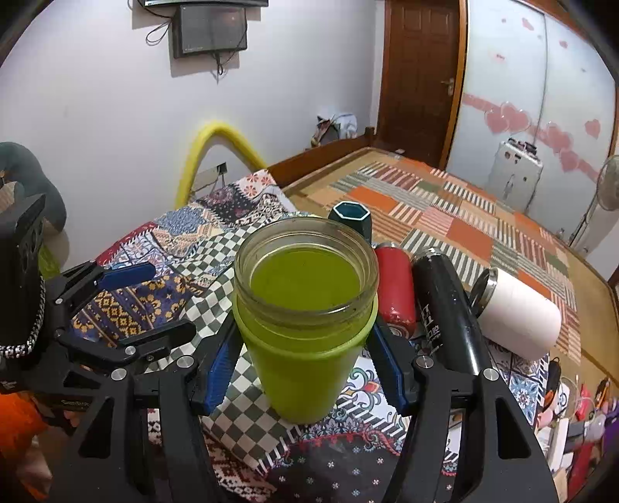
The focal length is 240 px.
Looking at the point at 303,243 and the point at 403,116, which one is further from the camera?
the point at 403,116

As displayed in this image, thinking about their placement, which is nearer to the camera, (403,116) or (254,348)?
(254,348)

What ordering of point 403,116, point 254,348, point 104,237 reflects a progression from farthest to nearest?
point 403,116 → point 104,237 → point 254,348

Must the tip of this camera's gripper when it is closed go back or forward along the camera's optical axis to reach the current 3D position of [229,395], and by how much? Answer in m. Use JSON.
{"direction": "forward", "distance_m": 0.067}

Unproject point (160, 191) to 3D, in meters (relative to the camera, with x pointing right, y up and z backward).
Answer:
(-0.731, 0.331, -1.040)

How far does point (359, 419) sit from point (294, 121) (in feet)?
5.929

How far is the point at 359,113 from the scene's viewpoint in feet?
7.314

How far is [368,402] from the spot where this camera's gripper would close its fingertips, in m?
0.138

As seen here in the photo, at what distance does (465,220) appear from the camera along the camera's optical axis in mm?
759

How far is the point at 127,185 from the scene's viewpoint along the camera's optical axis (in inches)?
34.36

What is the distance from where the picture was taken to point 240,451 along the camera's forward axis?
0.521 ft

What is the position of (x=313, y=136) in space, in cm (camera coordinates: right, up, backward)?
(8.7, 100.4, -182.1)

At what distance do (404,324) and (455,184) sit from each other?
111.7cm

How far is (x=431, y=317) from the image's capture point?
219 mm

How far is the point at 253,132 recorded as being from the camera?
134.3 cm

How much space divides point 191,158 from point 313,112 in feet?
3.639

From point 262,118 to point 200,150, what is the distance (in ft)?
1.640

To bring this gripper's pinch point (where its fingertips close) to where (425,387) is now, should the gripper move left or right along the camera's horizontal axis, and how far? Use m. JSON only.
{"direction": "right", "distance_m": 0.038}

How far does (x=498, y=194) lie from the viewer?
1221mm

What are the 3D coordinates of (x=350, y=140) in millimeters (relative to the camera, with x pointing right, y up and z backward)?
(247, 600, -1124)

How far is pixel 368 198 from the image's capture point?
2.756ft

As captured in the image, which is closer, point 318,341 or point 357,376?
point 318,341

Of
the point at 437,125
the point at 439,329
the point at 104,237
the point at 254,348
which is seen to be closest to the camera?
the point at 254,348

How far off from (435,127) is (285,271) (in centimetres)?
275.5

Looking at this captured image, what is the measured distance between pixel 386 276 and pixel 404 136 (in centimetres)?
272.8

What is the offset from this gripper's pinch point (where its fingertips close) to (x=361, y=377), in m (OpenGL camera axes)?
(0.058, -0.087, -0.086)

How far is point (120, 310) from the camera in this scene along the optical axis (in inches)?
9.02
